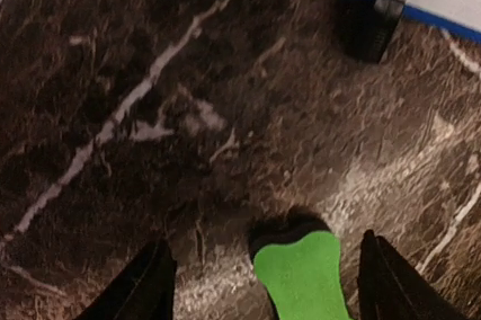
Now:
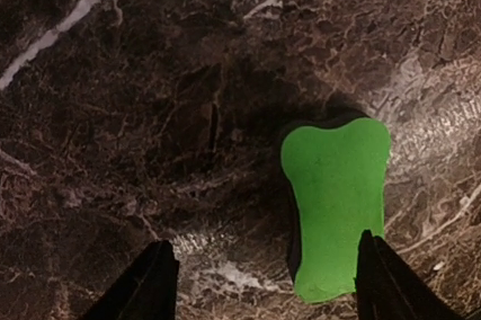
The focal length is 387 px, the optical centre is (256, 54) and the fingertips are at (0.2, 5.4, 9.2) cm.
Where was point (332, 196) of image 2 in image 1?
[300, 290]
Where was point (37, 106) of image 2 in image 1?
[55, 243]
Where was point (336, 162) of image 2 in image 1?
[298, 267]
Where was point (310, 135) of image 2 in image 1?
[274, 251]
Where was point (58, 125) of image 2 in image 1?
[75, 256]
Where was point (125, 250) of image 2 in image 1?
out of view
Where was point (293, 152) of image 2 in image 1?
[263, 264]
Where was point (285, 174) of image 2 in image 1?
[259, 280]
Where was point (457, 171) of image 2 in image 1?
[409, 246]
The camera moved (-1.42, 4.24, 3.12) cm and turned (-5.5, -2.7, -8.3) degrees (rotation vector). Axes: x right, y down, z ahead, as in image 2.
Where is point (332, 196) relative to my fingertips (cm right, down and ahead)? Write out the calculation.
Same point in image 1: (300, 290)
Lens distortion: too large to triangulate
Depth ≈ 12.4 cm
Right of the camera ≈ 2.6 cm
Down from the camera ≈ 4.8 cm
Offset = (right, down, depth) - fingertips = (2.6, 4.8, 12.4) - (0.2, 5.4, 9.2) = (2.4, -0.6, 3.2) cm
Would the fingertips close on that exact spot? no
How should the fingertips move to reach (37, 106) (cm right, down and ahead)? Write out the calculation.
Same point in image 1: (55, 243)
Lens distortion: too large to triangulate
Depth ≈ 14.0 cm
Right of the camera ≈ -9.0 cm
Down from the camera ≈ 2.1 cm
Offset = (right, down, depth) - fingertips = (-9.0, 2.1, 14.0) - (0.2, 5.4, 9.2) = (-9.2, -3.3, 4.8) cm
Would the fingertips close on that exact spot? no
